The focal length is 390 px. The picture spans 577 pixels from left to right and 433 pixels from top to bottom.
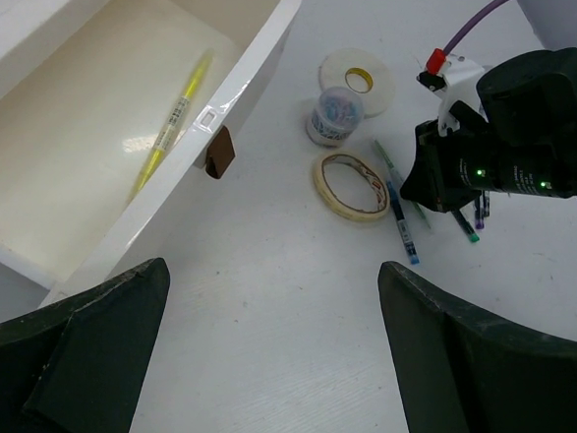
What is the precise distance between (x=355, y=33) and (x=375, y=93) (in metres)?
0.110

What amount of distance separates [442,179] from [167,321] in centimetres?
32.2

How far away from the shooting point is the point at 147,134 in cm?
28.0

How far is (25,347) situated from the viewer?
0.069 m

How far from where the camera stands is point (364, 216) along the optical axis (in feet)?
1.546

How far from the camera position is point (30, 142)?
0.248 m

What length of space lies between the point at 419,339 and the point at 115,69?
0.284 m

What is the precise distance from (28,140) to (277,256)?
269 mm

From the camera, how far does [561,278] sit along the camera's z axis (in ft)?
1.758

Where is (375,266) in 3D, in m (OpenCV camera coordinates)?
(0.107, 0.061, 0.470)

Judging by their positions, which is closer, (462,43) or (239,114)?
(239,114)

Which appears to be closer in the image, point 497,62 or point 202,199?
point 202,199

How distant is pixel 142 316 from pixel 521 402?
10.6cm

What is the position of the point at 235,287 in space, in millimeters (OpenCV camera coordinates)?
(-58, 78, 420)

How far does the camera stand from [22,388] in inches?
2.69

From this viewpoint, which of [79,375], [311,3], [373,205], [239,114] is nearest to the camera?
[79,375]

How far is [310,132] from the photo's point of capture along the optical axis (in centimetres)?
49.8

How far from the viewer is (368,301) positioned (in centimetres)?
45.4

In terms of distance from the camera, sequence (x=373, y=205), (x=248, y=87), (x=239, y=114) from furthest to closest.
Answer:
(x=373, y=205) → (x=239, y=114) → (x=248, y=87)

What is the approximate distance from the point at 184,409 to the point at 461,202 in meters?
0.362

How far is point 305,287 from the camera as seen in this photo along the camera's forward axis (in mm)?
440

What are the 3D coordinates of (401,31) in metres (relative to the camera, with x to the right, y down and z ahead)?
(0.178, -0.290, 0.611)

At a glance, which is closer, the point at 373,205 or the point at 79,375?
the point at 79,375
